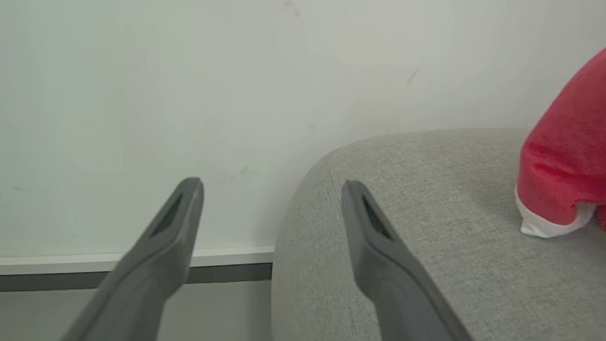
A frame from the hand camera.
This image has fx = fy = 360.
Tell me how far into the scene the spot at (477, 245) sits, measured from the camera. Answer in centimetres. -> 19.9
What is the distance between the camera and the spot at (422, 125), in centimetres? -> 48.7
What's the depth of the spot at (514, 165) in this frame, in centimetres? -> 26.0
Tell me the distance from the viewpoint to the spot at (184, 309). Answer in centimetres. -> 53.0
Distance from camera: which is greater, the spot at (28, 214) or the spot at (447, 194)? -> spot at (28, 214)
Camera-to-spot at (238, 0) range, in centimetres? -> 36.4
